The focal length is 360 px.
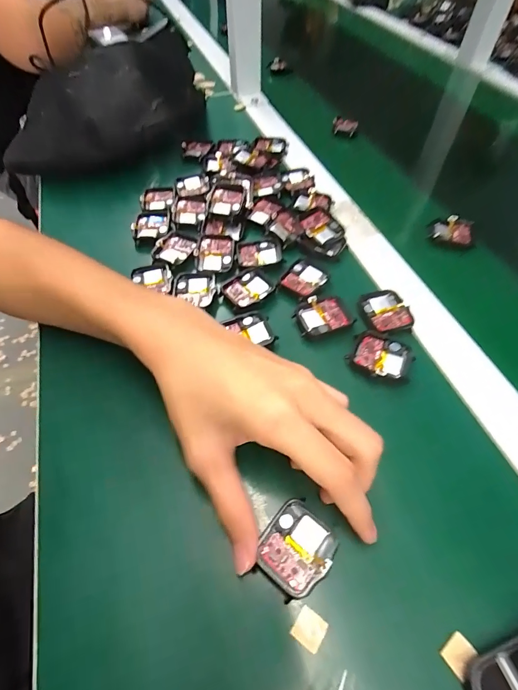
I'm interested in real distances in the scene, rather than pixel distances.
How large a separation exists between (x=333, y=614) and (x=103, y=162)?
1.623 feet

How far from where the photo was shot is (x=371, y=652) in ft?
0.665

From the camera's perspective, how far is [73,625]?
0.664 ft

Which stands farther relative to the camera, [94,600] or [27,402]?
[27,402]

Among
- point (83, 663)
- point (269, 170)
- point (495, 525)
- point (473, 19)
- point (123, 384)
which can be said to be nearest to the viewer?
point (83, 663)

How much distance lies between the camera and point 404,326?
0.296 metres

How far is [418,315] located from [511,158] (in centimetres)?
122.6

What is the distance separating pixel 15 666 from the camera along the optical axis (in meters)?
0.296

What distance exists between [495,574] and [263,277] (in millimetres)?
266

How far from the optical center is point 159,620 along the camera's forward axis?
212 mm

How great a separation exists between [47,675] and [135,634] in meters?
0.045

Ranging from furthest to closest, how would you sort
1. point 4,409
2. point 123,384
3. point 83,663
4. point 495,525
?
point 4,409, point 123,384, point 495,525, point 83,663

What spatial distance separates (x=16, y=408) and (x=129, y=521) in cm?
108.7

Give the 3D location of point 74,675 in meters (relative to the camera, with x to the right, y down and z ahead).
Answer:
(-0.099, 0.177, 0.193)

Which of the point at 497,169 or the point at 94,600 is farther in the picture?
the point at 497,169

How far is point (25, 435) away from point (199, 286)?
98.8cm

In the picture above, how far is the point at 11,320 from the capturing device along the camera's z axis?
1.265 meters

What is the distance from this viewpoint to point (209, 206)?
376 mm

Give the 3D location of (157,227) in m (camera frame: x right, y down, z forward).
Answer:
(-0.105, -0.123, 0.376)

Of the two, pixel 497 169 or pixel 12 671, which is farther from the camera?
pixel 497 169

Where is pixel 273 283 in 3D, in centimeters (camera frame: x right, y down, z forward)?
(1.3, -5.6, 32.6)

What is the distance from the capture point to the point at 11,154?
0.430 m

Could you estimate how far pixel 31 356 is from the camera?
1.203 m
